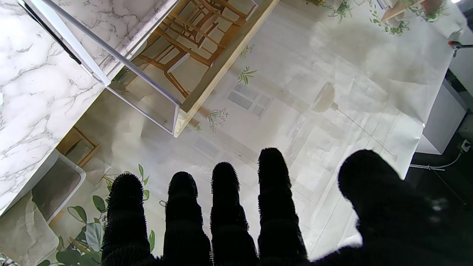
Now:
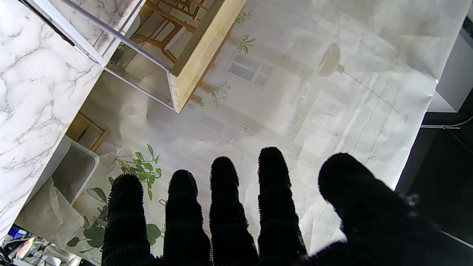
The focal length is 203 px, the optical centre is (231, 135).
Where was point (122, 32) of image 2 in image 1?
[129, 55]
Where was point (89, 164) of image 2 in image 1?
[74, 180]
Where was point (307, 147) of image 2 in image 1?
[300, 180]
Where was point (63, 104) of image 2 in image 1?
[58, 118]
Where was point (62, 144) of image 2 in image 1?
[49, 158]
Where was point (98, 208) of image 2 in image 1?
[76, 229]
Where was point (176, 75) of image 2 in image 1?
[187, 110]
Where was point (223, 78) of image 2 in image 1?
[221, 105]
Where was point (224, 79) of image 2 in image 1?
[222, 106]
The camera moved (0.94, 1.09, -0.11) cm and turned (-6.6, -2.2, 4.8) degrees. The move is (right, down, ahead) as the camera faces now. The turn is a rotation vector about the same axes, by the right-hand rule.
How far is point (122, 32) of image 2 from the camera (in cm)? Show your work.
Same point in image 1: (129, 55)
Lens distortion: small
Corrected for the turn = (129, 55) rotated by (6.6, 2.2, -4.8) degrees = (126, 38)
Parallax in y = 38 - 32 = 6 px, too small to triangulate
Depth: about 42.0 cm
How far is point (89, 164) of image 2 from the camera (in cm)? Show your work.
Same point in image 1: (74, 180)
Lens distortion: small
Corrected for the turn = (74, 180) rotated by (6.6, 2.2, -4.8) degrees = (92, 167)
Parallax in x = 92 - 89 = 3 px, too small to triangulate
Depth: about 64.0 cm
